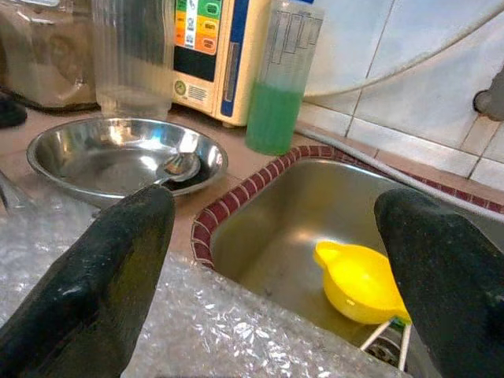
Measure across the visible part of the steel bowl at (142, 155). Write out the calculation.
Physical size ≈ 15.0 cm
Edge pixels: (37, 172), (217, 144)
Apparent size = sqrt((217 - 37)^2 + (172 - 144)^2) = 182 px
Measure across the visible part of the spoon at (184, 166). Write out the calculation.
Physical size ≈ 4.0 cm
Edge pixels: (158, 169), (200, 165)
Apparent size = sqrt((200 - 158)^2 + (169 - 165)^2) = 42 px
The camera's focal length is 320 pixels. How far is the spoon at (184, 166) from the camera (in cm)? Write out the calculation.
Depth = focal length * physical size / apparent size = 320 * 4.0 / 42 = 30.5 cm
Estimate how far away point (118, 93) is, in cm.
38.0
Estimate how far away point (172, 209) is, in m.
0.094
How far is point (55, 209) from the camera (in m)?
0.207
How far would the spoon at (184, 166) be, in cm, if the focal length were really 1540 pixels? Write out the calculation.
Depth = focal length * physical size / apparent size = 1540 * 4.0 / 42 = 146.7 cm
